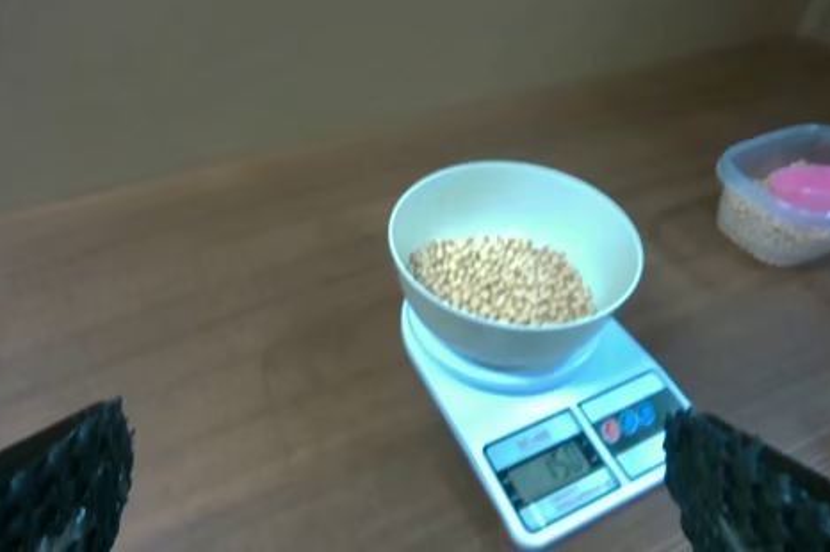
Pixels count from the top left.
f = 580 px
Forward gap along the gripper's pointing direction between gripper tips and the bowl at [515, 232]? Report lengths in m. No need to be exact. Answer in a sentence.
Along where the gripper points, the separation between its tips and the bowl at [515, 232] is 0.35 m.

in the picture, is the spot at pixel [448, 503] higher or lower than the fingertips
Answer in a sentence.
In the picture, the spot at pixel [448, 503] appears lower than the fingertips.

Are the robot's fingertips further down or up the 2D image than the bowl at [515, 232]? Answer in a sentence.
In the 2D image, the robot's fingertips appear further down.

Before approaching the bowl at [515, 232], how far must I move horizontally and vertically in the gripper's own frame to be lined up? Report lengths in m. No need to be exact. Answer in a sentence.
Aligning the claw with the bowl at [515, 232] in the tool frame takes 0.08 m right and 0.13 m down.

